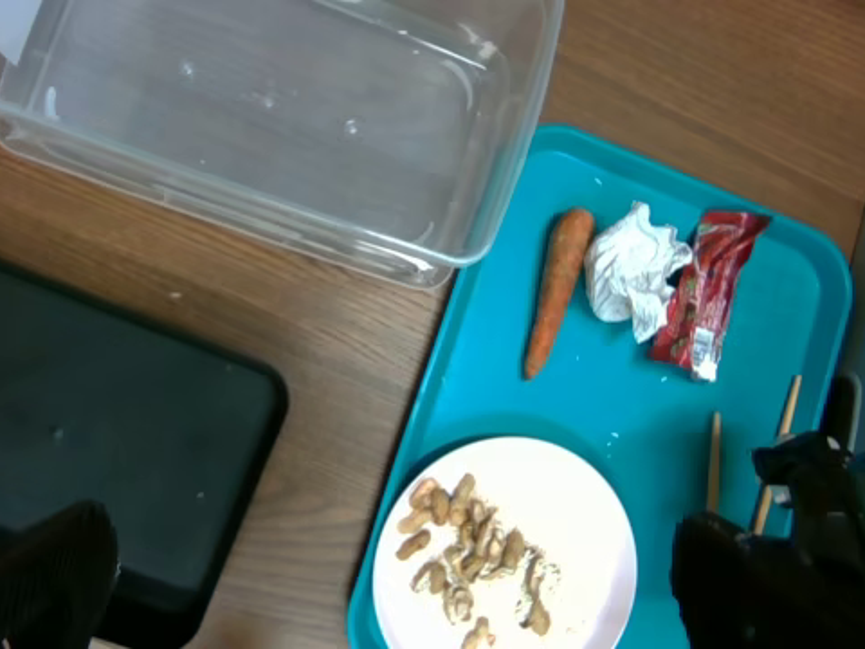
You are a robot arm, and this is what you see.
Suppose the image is rotated 180 degrees. Which of the orange carrot located at (x=572, y=233) or the red wrapper located at (x=689, y=341) would end up nearer the bottom edge? the orange carrot
If the image were rotated by four quarter turns, would the orange carrot located at (x=572, y=233) sit on the right or left? right
